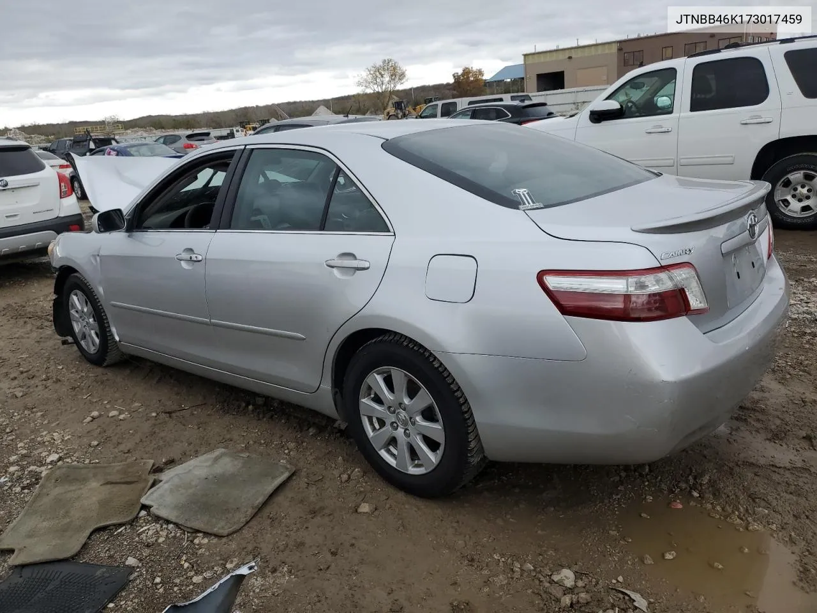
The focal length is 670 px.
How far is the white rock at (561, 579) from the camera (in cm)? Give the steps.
Edge pixels: (551, 578), (575, 578)
Real size ≈ 8.8 cm
Size in the image = 575 − 551 = 24 px
Depth = focal length × real size ÷ size in the image = 670 × 8.8 ÷ 24 = 245.7 cm
